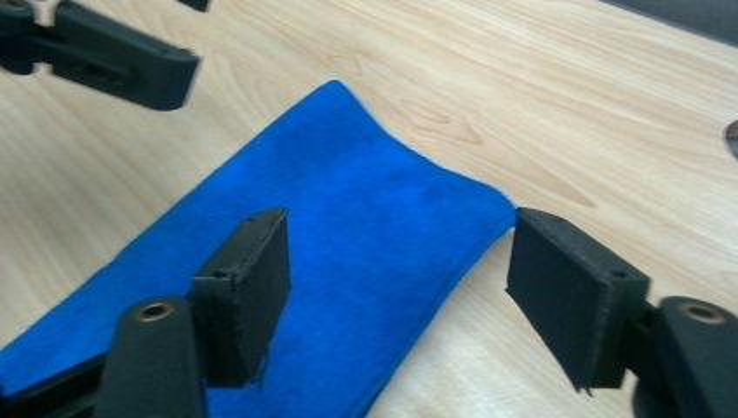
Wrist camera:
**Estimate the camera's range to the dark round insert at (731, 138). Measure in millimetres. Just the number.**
228

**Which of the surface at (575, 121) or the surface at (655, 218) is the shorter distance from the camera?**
surface at (655, 218)

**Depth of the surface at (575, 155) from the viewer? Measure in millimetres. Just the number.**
224

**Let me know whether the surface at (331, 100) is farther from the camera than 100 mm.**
Yes

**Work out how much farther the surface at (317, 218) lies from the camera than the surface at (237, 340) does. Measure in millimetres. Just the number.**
135

